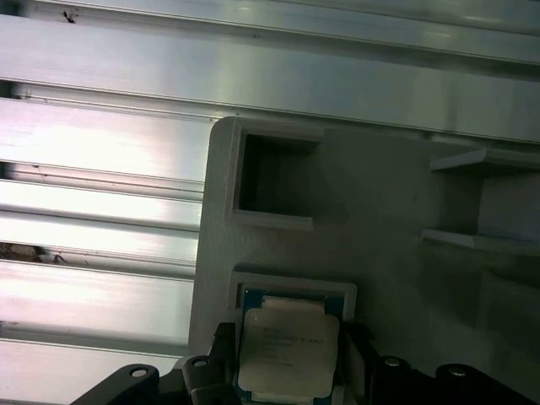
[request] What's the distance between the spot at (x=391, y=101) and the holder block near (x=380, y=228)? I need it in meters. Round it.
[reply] Looks like 0.06 m.
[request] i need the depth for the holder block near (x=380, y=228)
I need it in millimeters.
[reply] It's roughly 161 mm from the lens.
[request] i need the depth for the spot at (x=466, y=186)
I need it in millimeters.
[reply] Its depth is about 161 mm.
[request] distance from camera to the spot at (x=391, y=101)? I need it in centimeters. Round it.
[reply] Roughly 17 cm.
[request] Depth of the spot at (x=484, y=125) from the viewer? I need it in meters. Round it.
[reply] Approximately 0.17 m.
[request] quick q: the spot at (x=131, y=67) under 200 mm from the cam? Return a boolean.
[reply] true
